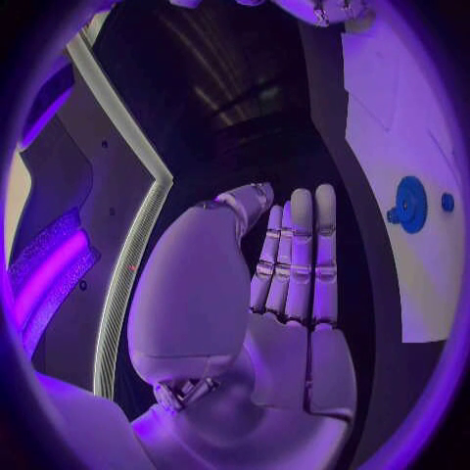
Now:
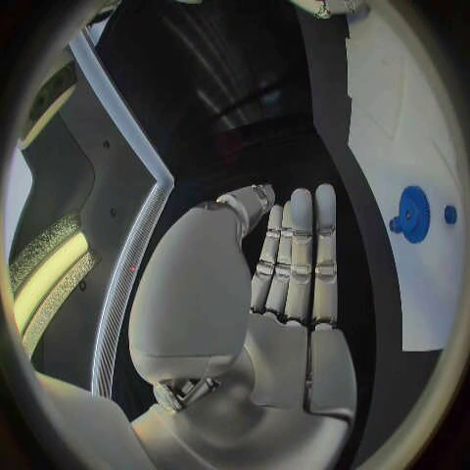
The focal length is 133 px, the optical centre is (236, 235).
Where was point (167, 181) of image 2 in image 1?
[166, 179]
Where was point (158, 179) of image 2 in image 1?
[156, 177]
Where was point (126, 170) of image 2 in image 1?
[125, 169]
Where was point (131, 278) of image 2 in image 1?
[131, 277]
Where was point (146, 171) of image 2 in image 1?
[145, 170]
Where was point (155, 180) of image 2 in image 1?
[153, 178]
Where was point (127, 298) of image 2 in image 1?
[127, 297]
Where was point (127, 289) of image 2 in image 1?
[127, 288]
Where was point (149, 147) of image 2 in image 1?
[147, 145]
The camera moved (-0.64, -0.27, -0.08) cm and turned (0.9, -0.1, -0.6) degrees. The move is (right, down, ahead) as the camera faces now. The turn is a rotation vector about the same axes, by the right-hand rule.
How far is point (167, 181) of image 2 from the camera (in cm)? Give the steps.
In image 1: (166, 179)
Lens distortion: too large to triangulate
Estimated depth ≈ 165.8 cm
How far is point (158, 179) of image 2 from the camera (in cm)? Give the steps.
In image 1: (156, 177)
Lens distortion: too large to triangulate
Estimated depth ≈ 154.8 cm
